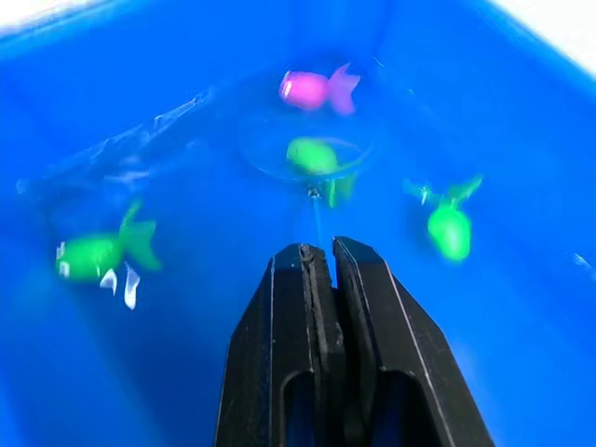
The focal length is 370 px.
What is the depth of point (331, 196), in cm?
16.1
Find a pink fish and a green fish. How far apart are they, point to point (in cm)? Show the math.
Pink fish: at (318, 89), depth ≈ 18.0 cm
Green fish: at (311, 154), depth ≈ 16.7 cm
Gap in the image plane ≈ 3.4 cm
Depth gap = 18.0 − 16.7 = 1.3 cm
Straight-line distance = √(gap in the image plane² + depth gap²) = √(3.4² + 1.3²) = 3.6 cm
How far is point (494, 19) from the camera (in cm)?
13.0
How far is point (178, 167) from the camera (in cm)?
16.6
